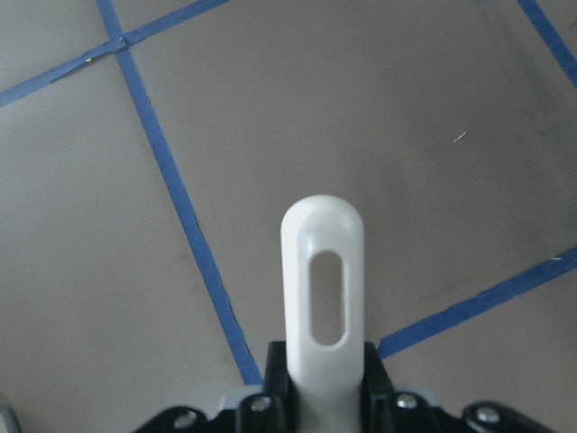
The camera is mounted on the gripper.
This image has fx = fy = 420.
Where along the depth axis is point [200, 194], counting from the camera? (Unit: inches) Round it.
10 inches

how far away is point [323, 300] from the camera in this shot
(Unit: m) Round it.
0.22 meters

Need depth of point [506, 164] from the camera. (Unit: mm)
238 millimeters

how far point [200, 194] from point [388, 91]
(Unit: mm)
128 millimeters

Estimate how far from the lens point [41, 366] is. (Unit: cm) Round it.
24 centimeters

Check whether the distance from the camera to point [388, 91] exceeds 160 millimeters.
Yes

